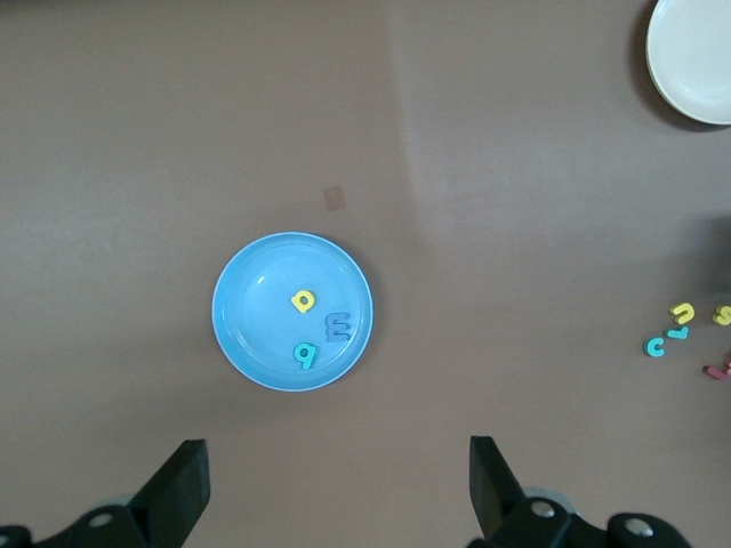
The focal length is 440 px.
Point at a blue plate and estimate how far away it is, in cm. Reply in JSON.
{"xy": [246, 344], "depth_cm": 56.1}
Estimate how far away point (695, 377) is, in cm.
58.0
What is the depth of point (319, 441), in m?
0.581
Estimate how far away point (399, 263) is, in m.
0.566
